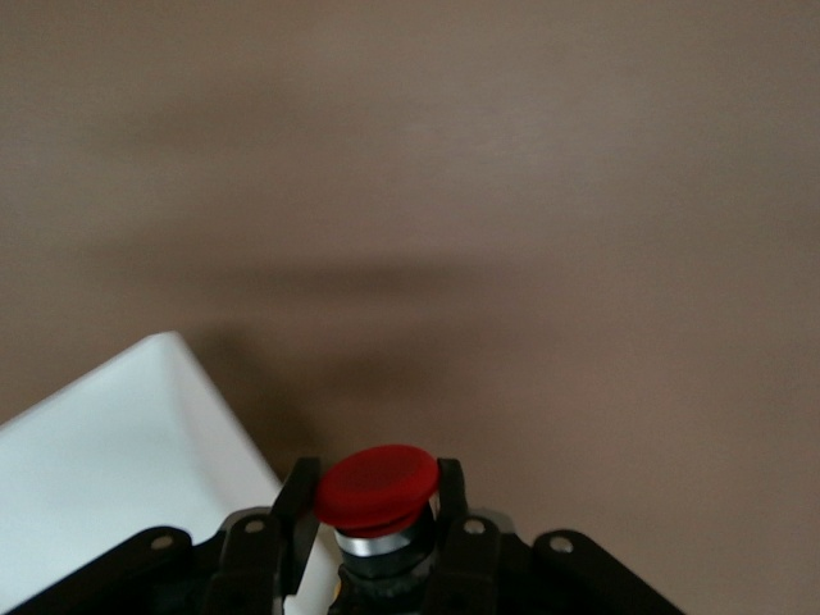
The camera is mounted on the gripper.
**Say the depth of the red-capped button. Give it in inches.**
5.4

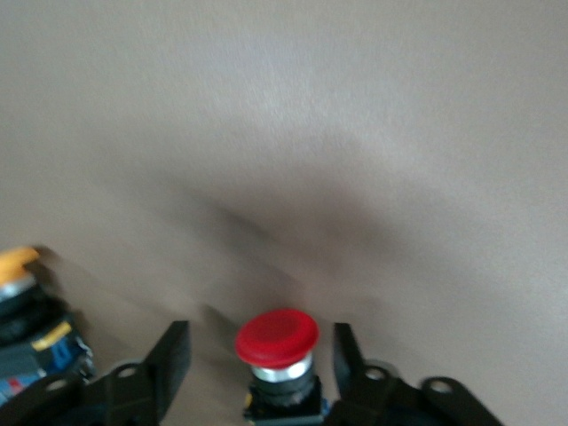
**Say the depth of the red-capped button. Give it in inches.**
6.0

